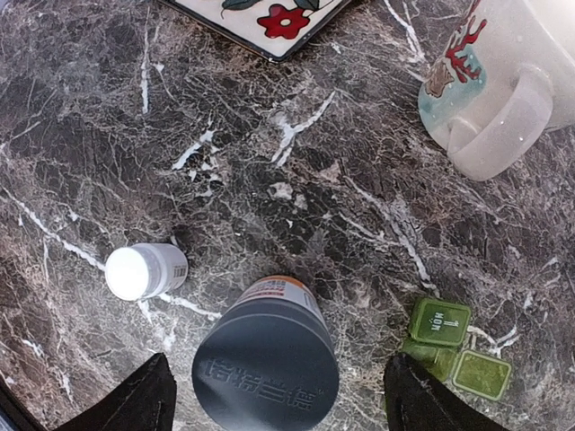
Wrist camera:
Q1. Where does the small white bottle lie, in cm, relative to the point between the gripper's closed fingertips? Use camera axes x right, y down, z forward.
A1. (-6.9, -2.4, 5.3)

